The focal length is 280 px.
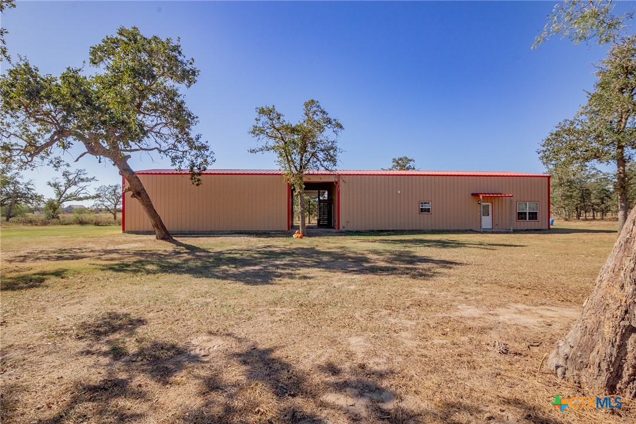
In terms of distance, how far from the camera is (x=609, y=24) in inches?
192

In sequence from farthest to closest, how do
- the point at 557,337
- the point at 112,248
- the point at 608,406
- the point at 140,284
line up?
the point at 112,248
the point at 140,284
the point at 557,337
the point at 608,406

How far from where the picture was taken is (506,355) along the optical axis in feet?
9.59

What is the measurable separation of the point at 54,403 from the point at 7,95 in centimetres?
1162

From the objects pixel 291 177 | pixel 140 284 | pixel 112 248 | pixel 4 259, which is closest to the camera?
pixel 140 284

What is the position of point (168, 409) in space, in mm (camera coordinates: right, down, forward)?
(-1141, 1511, 2121)

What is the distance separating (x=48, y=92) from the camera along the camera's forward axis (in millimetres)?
8883

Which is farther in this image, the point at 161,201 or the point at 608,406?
the point at 161,201

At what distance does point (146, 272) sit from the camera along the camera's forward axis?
7109 mm

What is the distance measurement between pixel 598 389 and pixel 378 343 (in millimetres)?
1853

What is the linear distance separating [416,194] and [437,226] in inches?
105

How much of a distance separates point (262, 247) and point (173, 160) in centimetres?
648

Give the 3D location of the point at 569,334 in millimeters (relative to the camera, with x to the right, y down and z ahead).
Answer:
(2339, 1138, 2576)

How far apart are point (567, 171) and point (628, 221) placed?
61.9ft

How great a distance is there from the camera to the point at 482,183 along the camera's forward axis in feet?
64.0

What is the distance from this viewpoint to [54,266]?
7668mm

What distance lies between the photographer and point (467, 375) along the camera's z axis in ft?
8.37

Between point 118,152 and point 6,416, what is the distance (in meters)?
11.3

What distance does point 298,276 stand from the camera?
259 inches

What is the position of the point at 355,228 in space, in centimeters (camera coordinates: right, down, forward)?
(254, 112, 1894)

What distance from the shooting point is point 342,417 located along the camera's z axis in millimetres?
2027

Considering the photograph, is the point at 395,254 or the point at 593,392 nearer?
the point at 593,392

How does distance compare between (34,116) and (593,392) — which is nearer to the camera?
(593,392)
